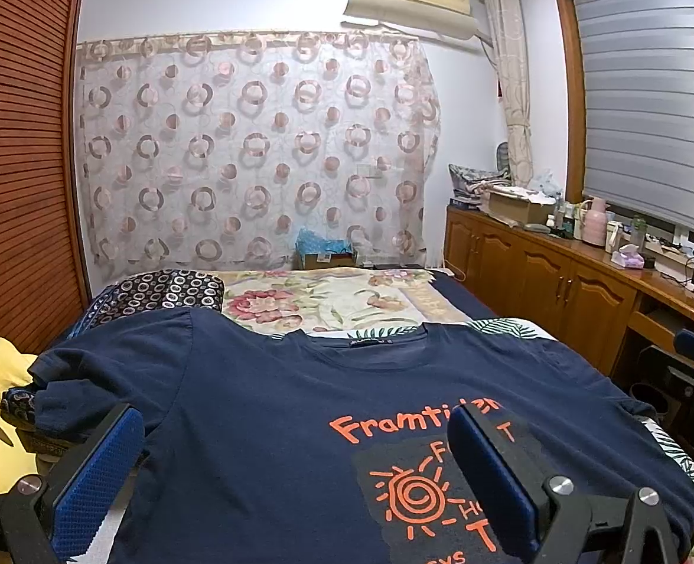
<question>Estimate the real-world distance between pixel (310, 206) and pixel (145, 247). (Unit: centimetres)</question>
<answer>Straight line: 102.8cm.</answer>
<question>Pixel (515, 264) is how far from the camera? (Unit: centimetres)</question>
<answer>It's about 176.7cm away.</answer>
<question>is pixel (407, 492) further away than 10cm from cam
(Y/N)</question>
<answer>Y</answer>
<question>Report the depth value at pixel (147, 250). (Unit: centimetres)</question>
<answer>The depth is 193.4cm.</answer>
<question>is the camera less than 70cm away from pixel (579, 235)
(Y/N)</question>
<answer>N</answer>
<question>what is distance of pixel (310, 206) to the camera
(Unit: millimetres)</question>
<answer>Its depth is about 2133mm.</answer>
